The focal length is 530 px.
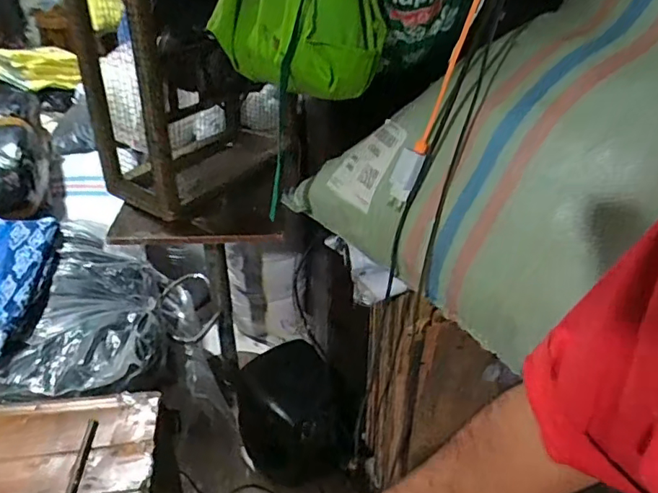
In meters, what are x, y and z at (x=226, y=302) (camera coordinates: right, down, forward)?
(-0.303, 0.165, 1.546)

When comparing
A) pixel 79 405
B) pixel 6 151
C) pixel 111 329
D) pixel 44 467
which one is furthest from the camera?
pixel 6 151

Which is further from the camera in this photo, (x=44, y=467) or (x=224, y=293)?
(x=224, y=293)

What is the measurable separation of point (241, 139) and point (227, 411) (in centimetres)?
75.2

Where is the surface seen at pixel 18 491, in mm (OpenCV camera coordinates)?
(-518, 409, 844)

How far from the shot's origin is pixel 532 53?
700 mm

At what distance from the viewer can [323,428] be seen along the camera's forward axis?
141.4 centimetres

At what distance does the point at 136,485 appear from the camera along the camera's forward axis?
0.883 meters

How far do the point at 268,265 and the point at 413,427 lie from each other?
2.683 feet

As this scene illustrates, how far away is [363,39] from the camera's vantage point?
2.471 ft

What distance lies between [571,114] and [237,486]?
4.253 ft

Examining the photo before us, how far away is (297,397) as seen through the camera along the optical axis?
140.2 cm

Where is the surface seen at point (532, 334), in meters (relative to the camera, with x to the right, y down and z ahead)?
(0.269, 0.118, 0.748)

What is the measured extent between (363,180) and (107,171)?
2.300ft

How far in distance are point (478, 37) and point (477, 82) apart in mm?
107

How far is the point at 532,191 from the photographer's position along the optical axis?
64.4 centimetres

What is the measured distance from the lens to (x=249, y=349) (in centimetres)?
192.5

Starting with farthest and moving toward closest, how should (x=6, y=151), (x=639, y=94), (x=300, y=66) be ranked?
1. (x=6, y=151)
2. (x=300, y=66)
3. (x=639, y=94)

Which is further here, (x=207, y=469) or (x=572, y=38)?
(x=207, y=469)

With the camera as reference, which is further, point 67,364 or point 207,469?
point 207,469

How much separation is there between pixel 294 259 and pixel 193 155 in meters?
0.462

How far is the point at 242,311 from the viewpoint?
6.179ft

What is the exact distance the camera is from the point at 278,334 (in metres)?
1.923
